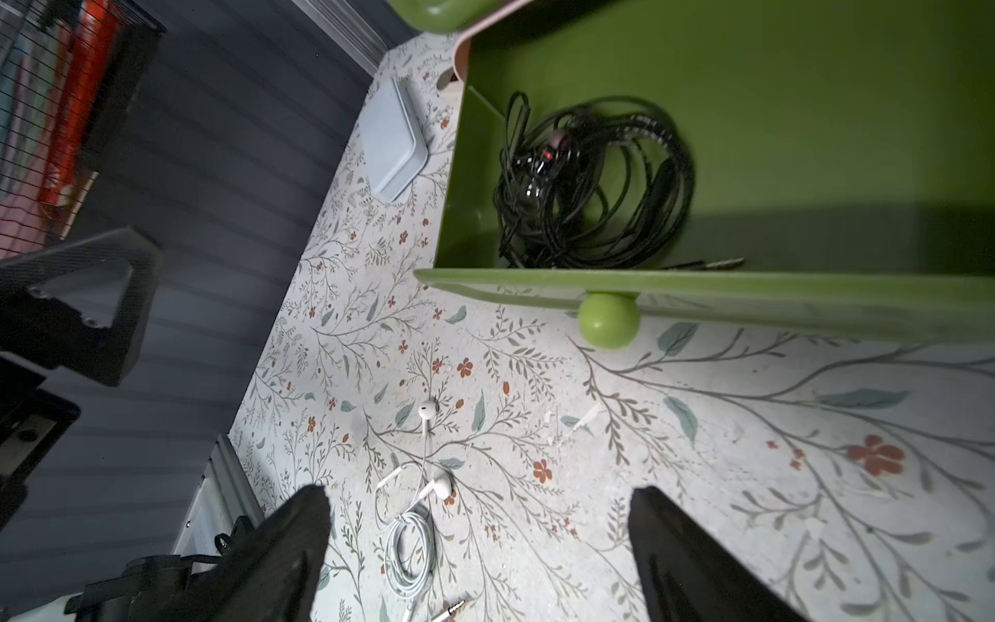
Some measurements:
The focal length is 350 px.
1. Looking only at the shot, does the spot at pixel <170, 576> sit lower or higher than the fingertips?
The spot at pixel <170, 576> is lower in the shot.
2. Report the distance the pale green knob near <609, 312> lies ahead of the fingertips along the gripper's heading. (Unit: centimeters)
The axial distance from the jaws to the pale green knob near <609, 312> is 5.5cm.
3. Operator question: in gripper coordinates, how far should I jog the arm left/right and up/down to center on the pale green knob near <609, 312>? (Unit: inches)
To center the pale green knob near <609, 312> on the tool axis, the gripper moves 1.8in right and 1.1in up.
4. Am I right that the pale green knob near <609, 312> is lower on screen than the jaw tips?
No.
